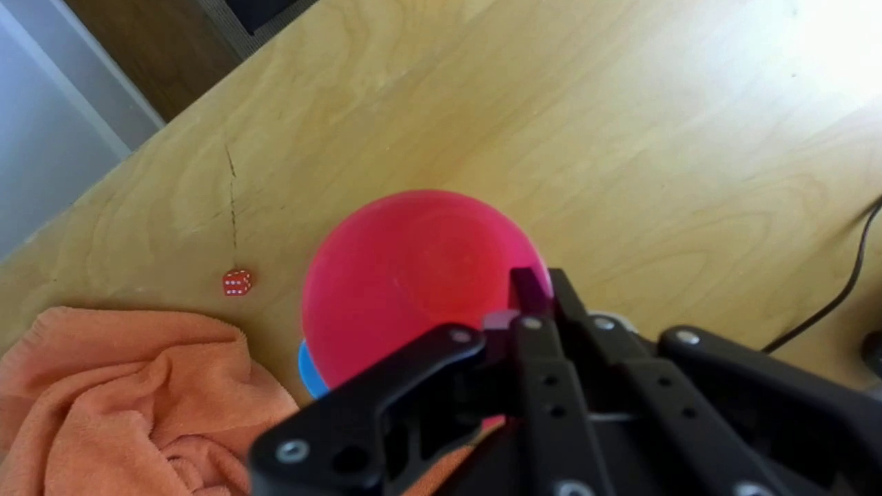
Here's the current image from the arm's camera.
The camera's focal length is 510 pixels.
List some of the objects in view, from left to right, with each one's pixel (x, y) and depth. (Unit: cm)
orange towel: [92, 402]; 34.9 cm
red die: [236, 282]; 36.5 cm

